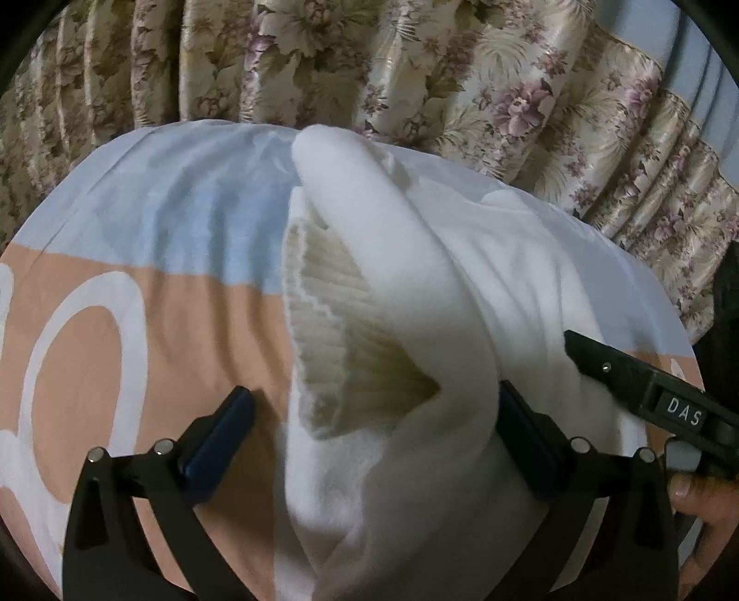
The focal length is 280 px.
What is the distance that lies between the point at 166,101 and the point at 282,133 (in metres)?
0.37

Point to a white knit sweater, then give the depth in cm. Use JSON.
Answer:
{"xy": [416, 287], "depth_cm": 9.7}

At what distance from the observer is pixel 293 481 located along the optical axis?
85 millimetres

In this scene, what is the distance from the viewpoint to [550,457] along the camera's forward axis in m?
0.06

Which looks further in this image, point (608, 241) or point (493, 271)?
point (608, 241)

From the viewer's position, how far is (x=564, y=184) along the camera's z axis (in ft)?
1.50

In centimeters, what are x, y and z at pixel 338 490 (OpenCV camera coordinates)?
(-1.1, 6.3, 8.1)

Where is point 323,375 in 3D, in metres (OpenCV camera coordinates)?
(-0.015, 0.023, 0.090)

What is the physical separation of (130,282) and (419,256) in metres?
0.15

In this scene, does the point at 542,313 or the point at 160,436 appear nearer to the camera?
the point at 160,436

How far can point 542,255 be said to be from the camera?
0.507ft

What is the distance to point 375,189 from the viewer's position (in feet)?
0.36

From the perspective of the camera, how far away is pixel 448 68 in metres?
0.38

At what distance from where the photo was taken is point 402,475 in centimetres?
7.8

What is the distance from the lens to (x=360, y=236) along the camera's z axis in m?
0.11

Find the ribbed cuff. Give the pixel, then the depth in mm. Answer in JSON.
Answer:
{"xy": [342, 333], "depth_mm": 97}

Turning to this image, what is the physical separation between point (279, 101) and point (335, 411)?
1.581 ft

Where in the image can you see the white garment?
(462, 287)

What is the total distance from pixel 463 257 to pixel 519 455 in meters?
0.10

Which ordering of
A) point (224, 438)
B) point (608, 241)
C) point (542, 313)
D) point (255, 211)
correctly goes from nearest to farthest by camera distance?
point (224, 438) < point (542, 313) < point (255, 211) < point (608, 241)
